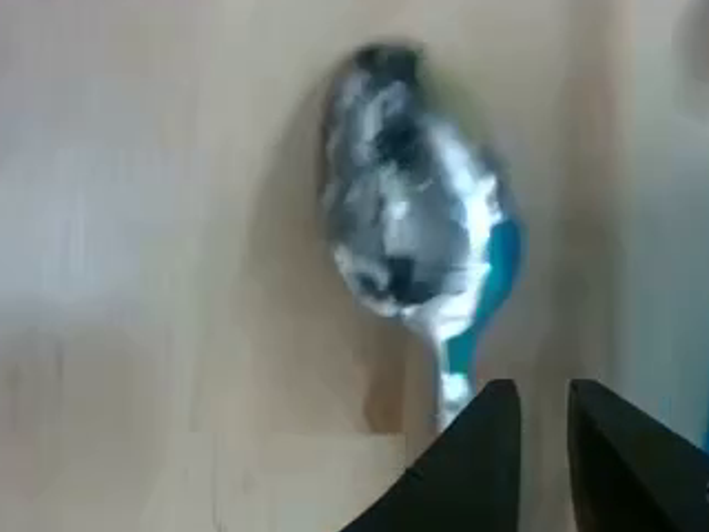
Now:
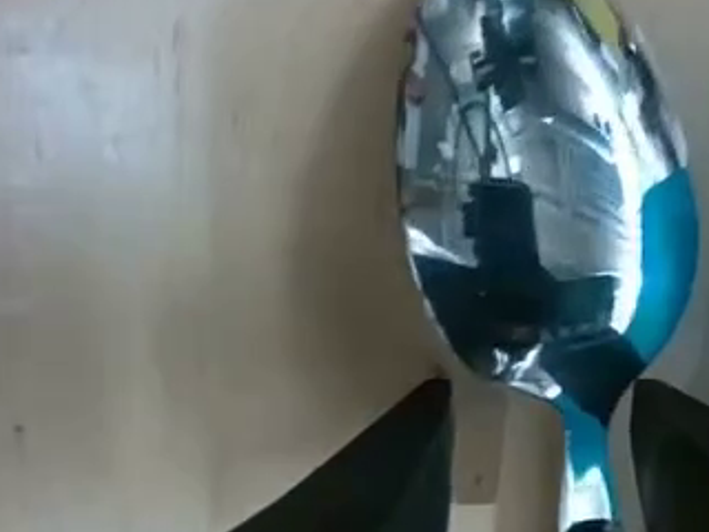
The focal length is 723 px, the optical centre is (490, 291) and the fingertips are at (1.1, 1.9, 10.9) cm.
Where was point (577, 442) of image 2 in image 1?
[454, 358]
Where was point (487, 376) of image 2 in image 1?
[389, 322]
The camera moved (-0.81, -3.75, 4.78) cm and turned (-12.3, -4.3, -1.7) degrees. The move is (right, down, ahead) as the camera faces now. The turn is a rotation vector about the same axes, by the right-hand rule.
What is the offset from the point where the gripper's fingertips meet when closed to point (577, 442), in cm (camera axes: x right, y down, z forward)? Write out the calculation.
Same point in image 1: (454, 358)
Lens distortion: small
With the camera's turn undone = (454, 358) rotated by (12.3, 4.3, 1.7) degrees = (509, 202)
Disparity in y = 202 - 442 = -240 px
Pixels from centre = 202 - 291 = -89 px
Depth = (focal length * move down - pixels from centre * move ahead) / disparity = (723 * (-3.75) - (-89) * 4.78) / (-240) = (-2711.25 - (-425.42)) / (-240) = -2285.83 / (-240) = 9.5 cm
Right of the camera = (x - centre x) * depth / focal length = (577 - 490) * 9.5 / 723 = 1.1 cm
Down from the camera = (y - centre y) * depth / focal length = (442 - 291) * 9.5 / 723 = 2.0 cm
Offset = (right, down, depth) - fingertips = (1.1, 2.0, 9.5) - (1.1, 1.9, 10.9) = (0.0, 0.1, -1.4) cm
Would the fingertips close on that exact spot? yes
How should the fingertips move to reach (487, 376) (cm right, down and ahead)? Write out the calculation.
Same point in image 1: (389, 322)
Lens distortion: small
With the camera's turn undone = (389, 322) rotated by (12.3, 4.3, 1.7) degrees = (444, 164)
Disparity in y = 164 - 376 = -212 px
Pixels from centre = 164 - 291 = -127 px
Depth = (focal length * move down - pixels from centre * move ahead) / disparity = (723 * (-3.75) - (-127) * 4.78) / (-212) = (-2711.25 - (-607.06)) / (-212) = -2104.19 / (-212) = 9.9 cm
Right of the camera = (x - centre x) * depth / focal length = (487 - 490) * 9.9 / 723 = 0.0 cm
Down from the camera = (y - centre y) * depth / focal length = (376 - 291) * 9.9 / 723 = 1.2 cm
Offset = (right, down, depth) - fingertips = (0.0, 1.2, 9.9) - (1.1, 1.9, 10.9) = (-1.1, -0.7, -1.0) cm
Would the fingertips close on that exact spot? yes
